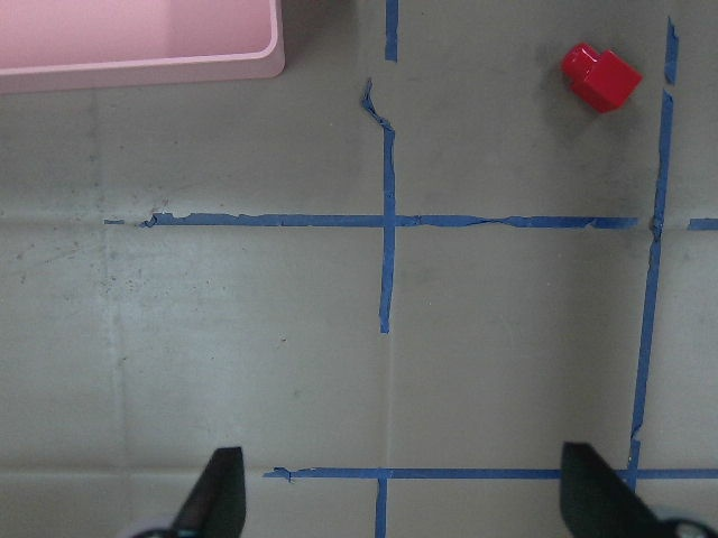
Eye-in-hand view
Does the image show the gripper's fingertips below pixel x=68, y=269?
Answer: Yes.
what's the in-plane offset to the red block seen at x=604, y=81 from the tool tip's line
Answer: Slide 7.0 inches to the right and 7.1 inches up.
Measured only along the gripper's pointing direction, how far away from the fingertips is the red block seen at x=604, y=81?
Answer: 10.7 inches in the pointing direction.
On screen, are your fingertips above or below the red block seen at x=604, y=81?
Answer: The fingertips appear below the red block seen at x=604, y=81 in the picture.
